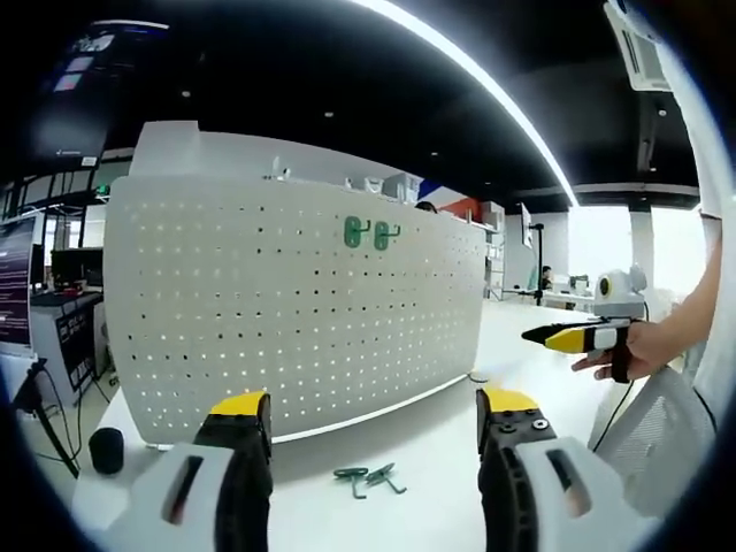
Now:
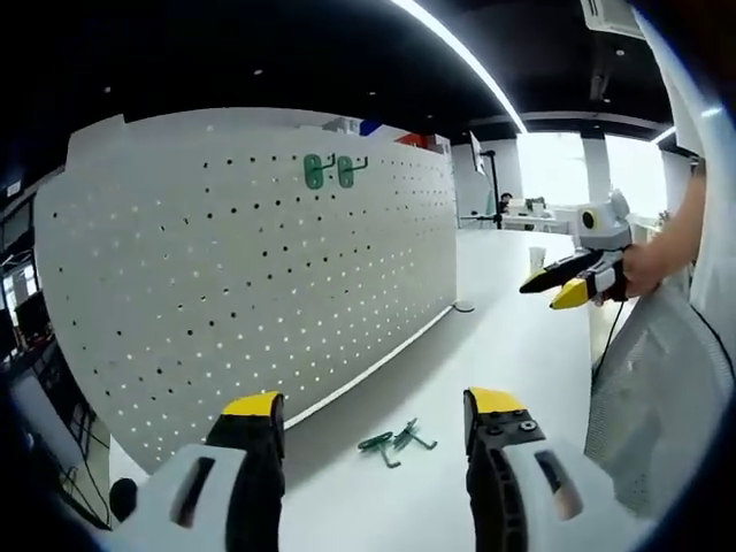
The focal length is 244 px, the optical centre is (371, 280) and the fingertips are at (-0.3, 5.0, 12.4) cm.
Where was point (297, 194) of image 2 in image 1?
[335, 249]
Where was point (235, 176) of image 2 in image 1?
[284, 223]
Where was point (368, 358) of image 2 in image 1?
[370, 404]
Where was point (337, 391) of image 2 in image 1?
[332, 425]
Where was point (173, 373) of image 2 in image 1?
[195, 363]
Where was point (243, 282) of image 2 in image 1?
[274, 310]
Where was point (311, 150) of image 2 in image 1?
[353, 212]
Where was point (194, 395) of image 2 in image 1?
[208, 386]
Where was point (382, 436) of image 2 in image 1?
[357, 469]
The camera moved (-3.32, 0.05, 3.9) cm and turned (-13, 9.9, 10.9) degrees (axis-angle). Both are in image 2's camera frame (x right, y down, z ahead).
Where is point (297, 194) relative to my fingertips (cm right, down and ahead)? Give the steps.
Match in image 1: (335, 249)
Lens distortion: too large to triangulate
Estimated depth: about 25.6 cm
Right of the camera: about -8.4 cm
Down from the camera: about -9.8 cm
Offset = (right, down, depth) - fingertips = (-8.4, -9.8, 25.6) - (-0.3, 5.0, 12.4) = (-8.1, -14.8, 13.2) cm
Would the fingertips close on that exact spot? no
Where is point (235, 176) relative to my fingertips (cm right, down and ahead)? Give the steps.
Match in image 1: (284, 223)
Lens distortion: too large to triangulate
Estimated depth: about 20.0 cm
Right of the camera: about -13.7 cm
Down from the camera: about -10.4 cm
Offset = (right, down, depth) - fingertips = (-13.7, -10.4, 20.0) - (-0.3, 5.0, 12.4) = (-13.4, -15.4, 7.6) cm
Would the fingertips close on that exact spot? no
